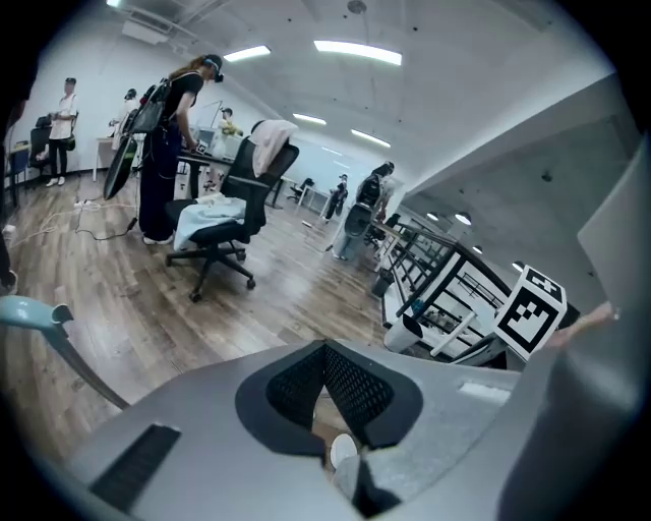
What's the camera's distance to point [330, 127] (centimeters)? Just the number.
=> 444.0
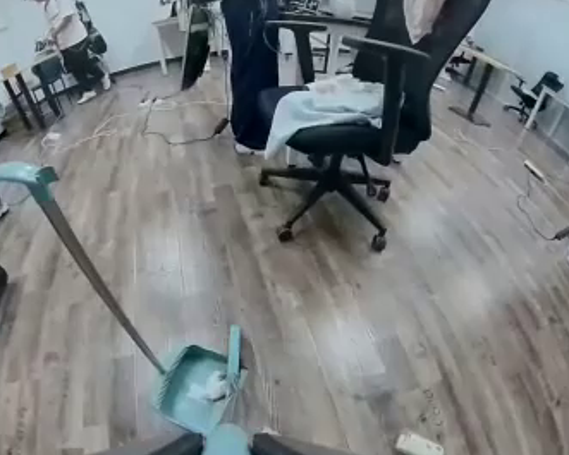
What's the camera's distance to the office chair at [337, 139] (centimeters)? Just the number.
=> 83.1
